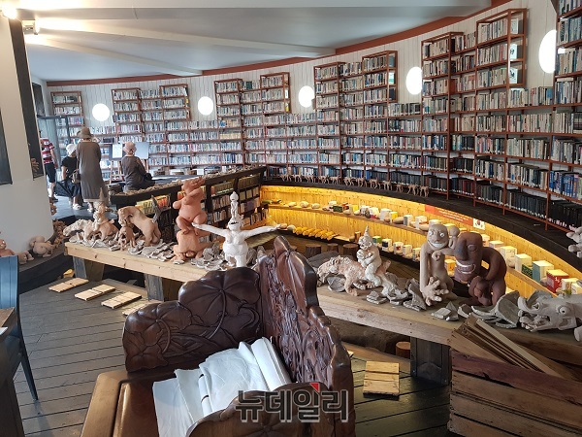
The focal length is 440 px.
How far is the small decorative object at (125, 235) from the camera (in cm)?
436.0
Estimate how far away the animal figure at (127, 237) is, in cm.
436.0
